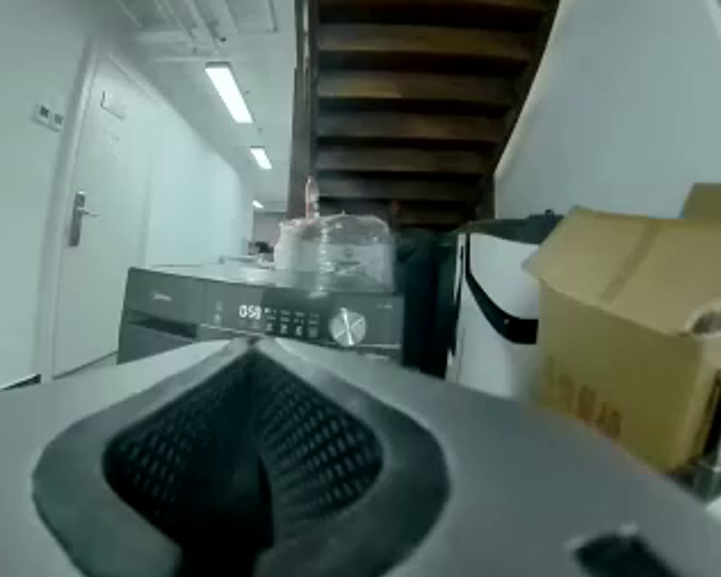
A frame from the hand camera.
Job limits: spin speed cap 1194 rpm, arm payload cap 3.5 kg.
Point (x=236, y=210) is how far from the camera? Approx. 438 cm
Check whether the dial at (x=345, y=324) lies at a greater depth than point (x=462, y=288). No
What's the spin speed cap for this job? The spin speed cap is 1194 rpm.
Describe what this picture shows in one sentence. A wrist or gripper camera view of a dark front-panel washer-type machine with a lit display and silver knob, with a plastic-wrapped bundle on top, a cardboard box to the right, a wooden staircase above and a white door on the left.
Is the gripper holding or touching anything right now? No, nothing appears to be held or touched by the gripper.
Report the depth value at point (x=341, y=144). Approx. 211 cm
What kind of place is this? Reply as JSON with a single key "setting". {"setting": "indoor room or hallway with white walls, under a staircase"}
